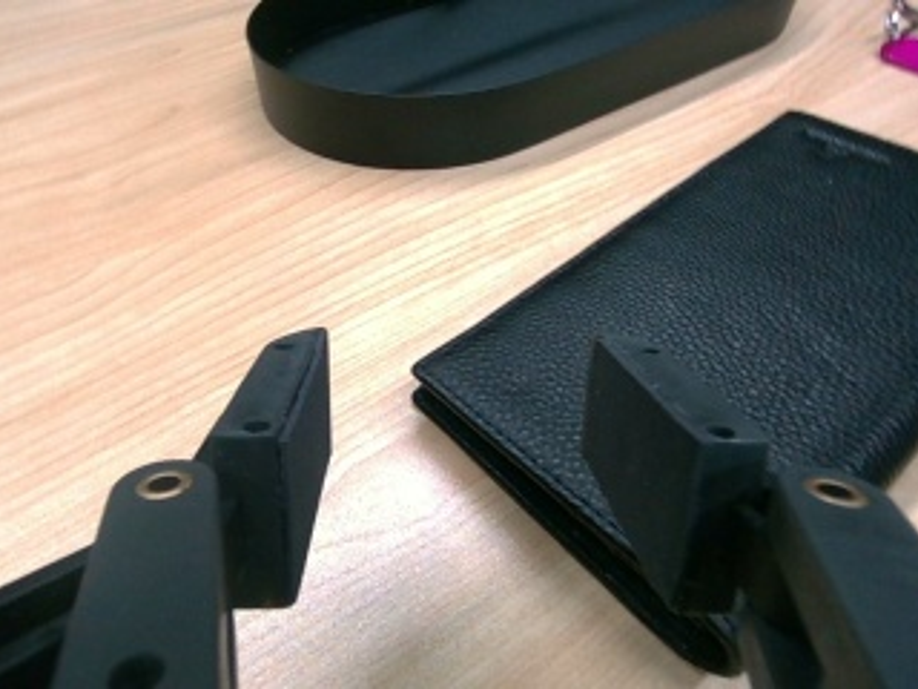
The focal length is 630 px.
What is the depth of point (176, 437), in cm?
16.6
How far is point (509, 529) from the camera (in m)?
0.146
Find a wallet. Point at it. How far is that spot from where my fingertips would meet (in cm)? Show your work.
Where the fingertips would meet: at (452, 386), depth ~ 11.4 cm
Wallet: at (807, 271), depth ~ 17.8 cm
Ahead = object depth - fingertip depth = 17.8 - 11.4 = 6.4 cm
Right of the fingertips ~ 10.8 cm
Down from the fingertips ~ -2.9 cm
Distance = sqrt(ahead**2 + right**2 + down**2) = sqrt(6.4**2 + 10.8**2 + (-2.9)**2) = 12.9 cm
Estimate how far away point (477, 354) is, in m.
0.164
